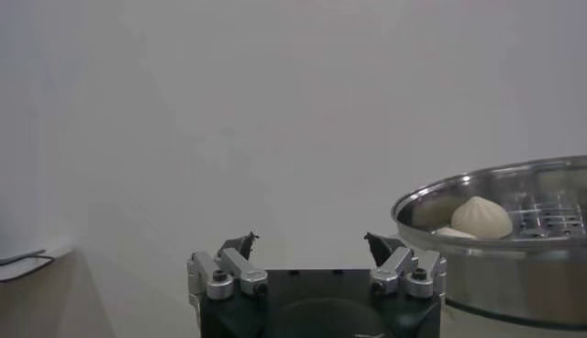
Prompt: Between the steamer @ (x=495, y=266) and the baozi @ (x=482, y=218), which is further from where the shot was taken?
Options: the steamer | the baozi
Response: the baozi

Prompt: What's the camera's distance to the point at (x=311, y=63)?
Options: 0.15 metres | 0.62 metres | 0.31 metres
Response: 0.62 metres

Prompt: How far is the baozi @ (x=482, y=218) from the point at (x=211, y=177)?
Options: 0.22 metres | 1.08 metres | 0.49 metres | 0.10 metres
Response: 0.49 metres

